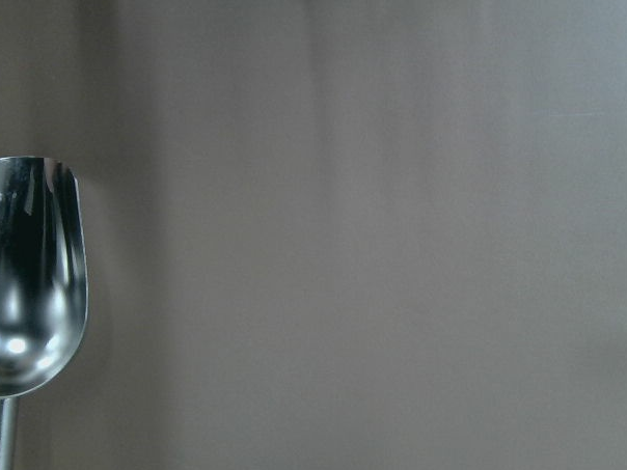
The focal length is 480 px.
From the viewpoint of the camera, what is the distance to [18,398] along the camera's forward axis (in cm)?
29.6

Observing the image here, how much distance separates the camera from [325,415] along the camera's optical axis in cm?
34.9

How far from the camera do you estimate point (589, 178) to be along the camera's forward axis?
351 mm

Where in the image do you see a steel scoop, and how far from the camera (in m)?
[27,274], 0.298 m

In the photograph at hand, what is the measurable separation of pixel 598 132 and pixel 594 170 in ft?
0.09

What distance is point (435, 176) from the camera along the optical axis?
0.34m

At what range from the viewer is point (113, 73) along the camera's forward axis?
12.52 inches

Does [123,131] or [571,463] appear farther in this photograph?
[571,463]

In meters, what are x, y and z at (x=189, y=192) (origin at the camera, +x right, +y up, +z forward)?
(-0.085, 0.029, 0.328)

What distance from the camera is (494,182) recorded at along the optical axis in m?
0.35

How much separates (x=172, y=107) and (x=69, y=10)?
90mm

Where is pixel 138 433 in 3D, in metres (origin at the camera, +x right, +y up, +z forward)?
(-0.122, -0.139, 0.338)

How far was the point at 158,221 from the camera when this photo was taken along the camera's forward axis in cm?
32.8

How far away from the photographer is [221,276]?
335 mm

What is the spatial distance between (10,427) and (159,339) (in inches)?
3.85

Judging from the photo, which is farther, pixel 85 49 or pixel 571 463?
pixel 571 463

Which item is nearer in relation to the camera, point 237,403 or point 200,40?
point 200,40

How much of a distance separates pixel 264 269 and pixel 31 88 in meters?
0.19
